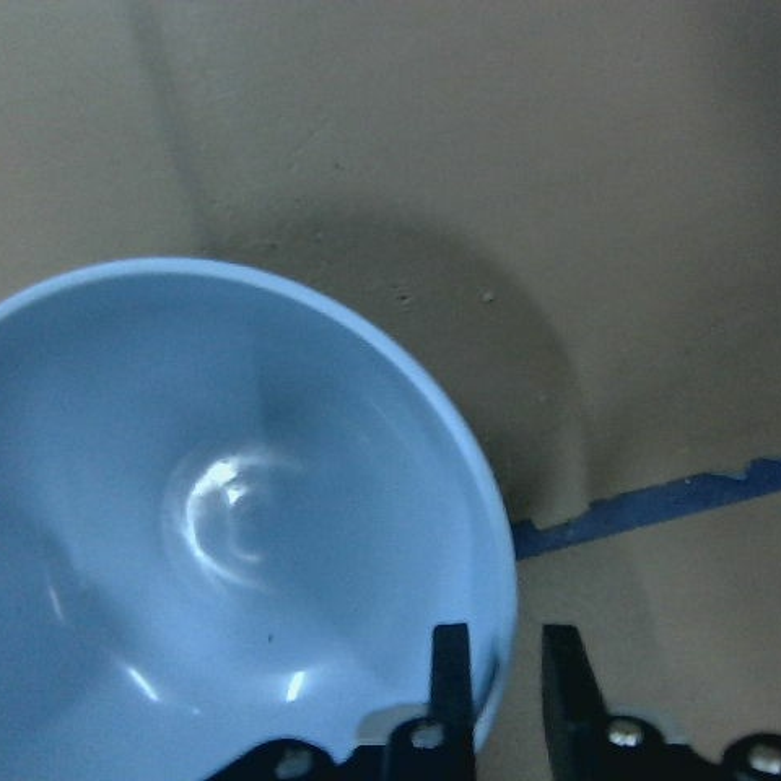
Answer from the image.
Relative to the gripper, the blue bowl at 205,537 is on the left.
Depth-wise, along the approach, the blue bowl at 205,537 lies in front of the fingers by 0.040 m.
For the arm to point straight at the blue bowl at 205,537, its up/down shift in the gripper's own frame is 0.015 m up.
